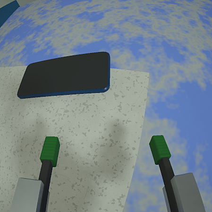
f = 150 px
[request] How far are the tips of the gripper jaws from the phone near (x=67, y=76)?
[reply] 13.2 centimetres
